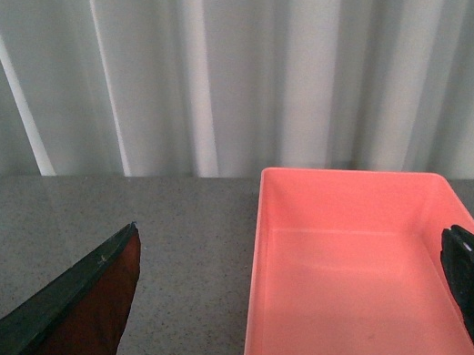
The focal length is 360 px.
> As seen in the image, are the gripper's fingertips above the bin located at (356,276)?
Yes.
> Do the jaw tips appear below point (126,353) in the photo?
No.
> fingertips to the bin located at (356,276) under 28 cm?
No.
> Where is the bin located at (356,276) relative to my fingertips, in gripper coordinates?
12.3 cm right, 30.4 cm down, 25.2 cm forward.
